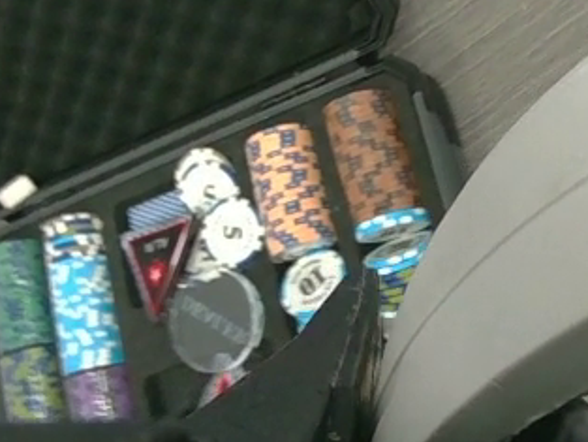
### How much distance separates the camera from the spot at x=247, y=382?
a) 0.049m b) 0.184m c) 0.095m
c

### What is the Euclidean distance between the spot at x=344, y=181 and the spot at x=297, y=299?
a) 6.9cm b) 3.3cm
a

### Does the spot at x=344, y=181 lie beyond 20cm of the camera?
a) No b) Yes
b

